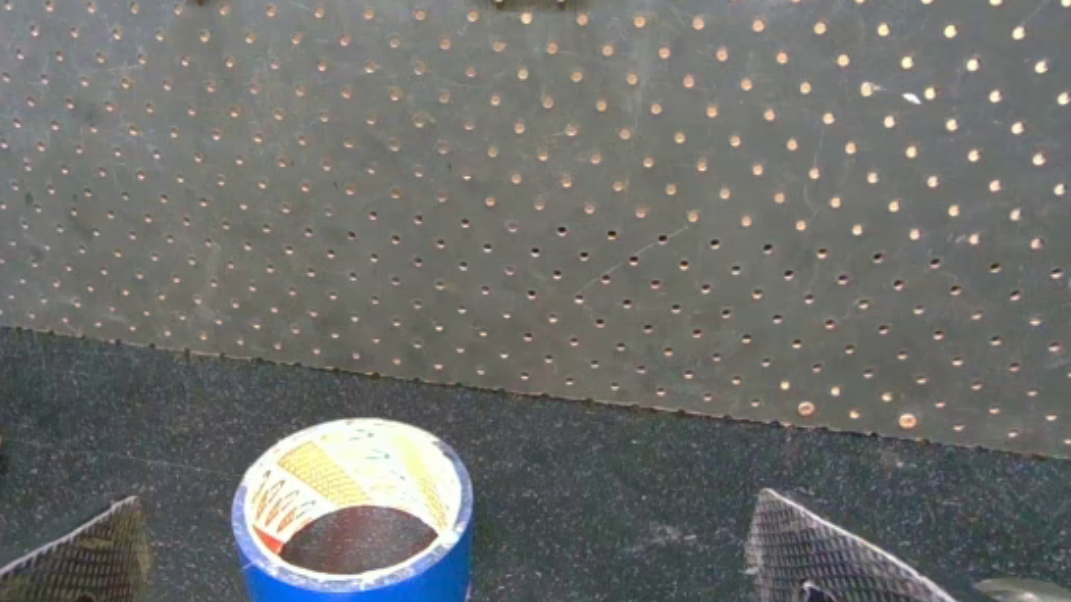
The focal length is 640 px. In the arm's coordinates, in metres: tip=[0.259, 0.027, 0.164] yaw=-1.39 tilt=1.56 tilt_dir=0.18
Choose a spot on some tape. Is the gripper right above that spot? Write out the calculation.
Tape: pixel (356, 534)
Going straight down, the gripper lands: below the picture
Gap right in the picture ≈ -0.043 m
Gap up in the picture ≈ 0.135 m
Picture right, in the arm's axes = (cos(yaw), sin(yaw)) = (cos(-1.39), sin(-1.39)) = (0.180, -0.984)
Picture up, in the arm's axes = (-sin(yaw), cos(yaw)) = (0.984, 0.180)
Move = gap right · picture right + gap up · picture up = -0.043 · (0.180, -0.984) + 0.135 · (0.984, 0.180) = (0.125, 0.067) m
New position = tip + move = (0.259, 0.027) + (0.125, 0.067) = (0.384, 0.094) m
Length of the move = √(0.125² + 0.067²) = 0.142 m
Lined up (within 0.02 m)? 0.142 ≥ 0.02, so no
